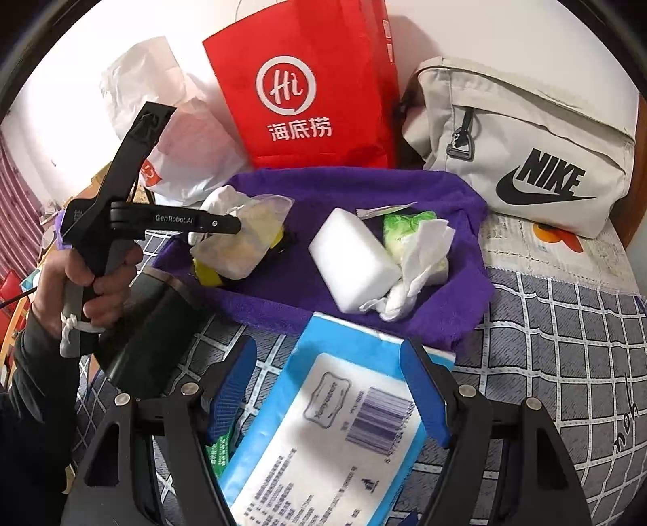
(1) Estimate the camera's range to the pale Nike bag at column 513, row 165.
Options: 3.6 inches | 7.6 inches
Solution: 7.6 inches
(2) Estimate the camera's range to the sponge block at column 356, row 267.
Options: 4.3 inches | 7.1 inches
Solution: 7.1 inches
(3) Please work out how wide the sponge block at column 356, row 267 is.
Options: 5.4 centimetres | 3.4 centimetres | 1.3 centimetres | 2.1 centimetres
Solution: 5.4 centimetres
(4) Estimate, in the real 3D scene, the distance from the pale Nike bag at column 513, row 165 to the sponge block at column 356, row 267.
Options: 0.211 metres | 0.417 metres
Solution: 0.211 metres
